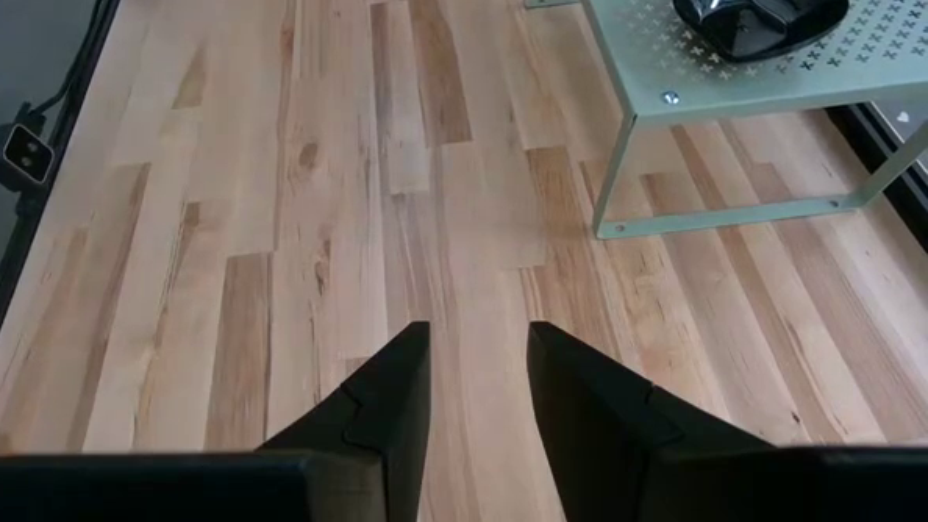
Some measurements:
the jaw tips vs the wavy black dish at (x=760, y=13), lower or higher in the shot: lower
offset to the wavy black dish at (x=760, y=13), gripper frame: right 0.174 metres, up 0.083 metres and forward 0.224 metres
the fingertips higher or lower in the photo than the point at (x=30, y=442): higher
